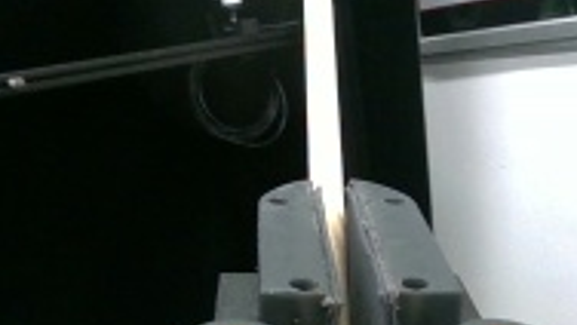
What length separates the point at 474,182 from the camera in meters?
1.672

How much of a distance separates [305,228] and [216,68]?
4.519 ft

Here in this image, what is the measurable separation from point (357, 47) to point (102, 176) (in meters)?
0.607

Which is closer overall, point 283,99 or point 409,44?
point 409,44

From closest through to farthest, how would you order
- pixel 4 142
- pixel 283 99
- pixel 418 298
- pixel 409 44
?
1. pixel 418 298
2. pixel 4 142
3. pixel 409 44
4. pixel 283 99

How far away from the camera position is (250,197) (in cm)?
152.3

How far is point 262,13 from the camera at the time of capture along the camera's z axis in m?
1.471

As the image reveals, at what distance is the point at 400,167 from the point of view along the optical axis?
58.19 inches

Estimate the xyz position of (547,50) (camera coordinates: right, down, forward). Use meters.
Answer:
(0.551, -0.237, 1.443)

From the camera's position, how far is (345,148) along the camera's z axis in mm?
1500

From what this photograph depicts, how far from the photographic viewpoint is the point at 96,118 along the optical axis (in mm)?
1278

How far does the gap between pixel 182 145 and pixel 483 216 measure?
0.779 m

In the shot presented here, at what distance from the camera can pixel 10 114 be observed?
46.21 inches

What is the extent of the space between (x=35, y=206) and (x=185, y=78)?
402mm

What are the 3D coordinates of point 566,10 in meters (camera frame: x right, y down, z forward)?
(0.563, -0.307, 1.379)

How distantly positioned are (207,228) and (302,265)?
1.393 m

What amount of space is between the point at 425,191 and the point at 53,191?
2.521 feet

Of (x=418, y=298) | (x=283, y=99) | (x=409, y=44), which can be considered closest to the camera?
(x=418, y=298)

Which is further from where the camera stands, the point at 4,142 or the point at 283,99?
the point at 283,99

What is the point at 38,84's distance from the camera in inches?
46.43

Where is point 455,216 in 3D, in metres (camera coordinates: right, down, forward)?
(0.434, 0.142, 1.741)

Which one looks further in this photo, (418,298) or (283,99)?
(283,99)

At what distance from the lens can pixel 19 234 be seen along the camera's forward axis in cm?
120.0
